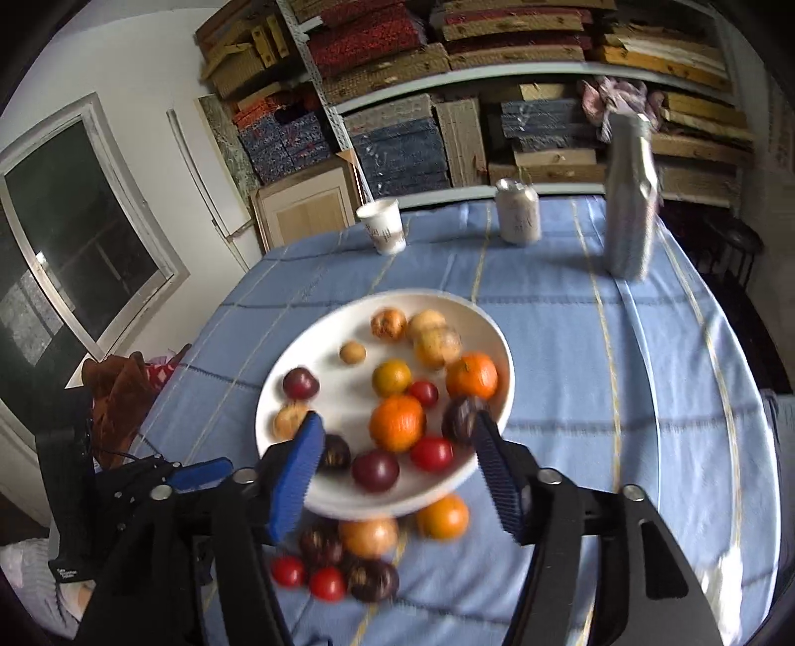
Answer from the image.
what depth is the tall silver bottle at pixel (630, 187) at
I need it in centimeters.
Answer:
About 23.2 cm.
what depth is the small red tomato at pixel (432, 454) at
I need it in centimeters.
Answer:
About 21.0 cm.
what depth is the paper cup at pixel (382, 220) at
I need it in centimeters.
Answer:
About 47.2 cm.
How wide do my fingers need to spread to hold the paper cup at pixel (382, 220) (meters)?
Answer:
About 0.060 m.
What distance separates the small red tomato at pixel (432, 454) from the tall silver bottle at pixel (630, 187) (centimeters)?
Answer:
About 33.9 cm.
